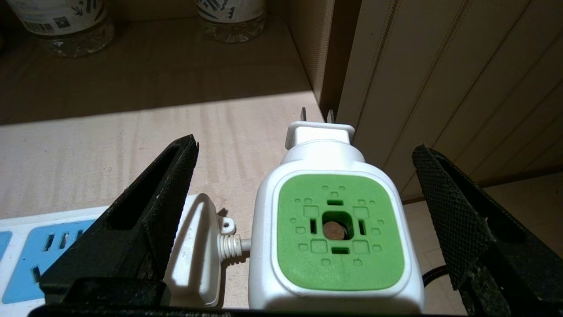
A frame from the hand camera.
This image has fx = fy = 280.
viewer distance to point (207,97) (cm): 25
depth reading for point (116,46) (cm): 29
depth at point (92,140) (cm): 22
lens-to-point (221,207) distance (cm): 18
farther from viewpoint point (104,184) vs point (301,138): point (104,184)
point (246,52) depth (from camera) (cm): 29
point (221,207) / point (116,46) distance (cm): 23
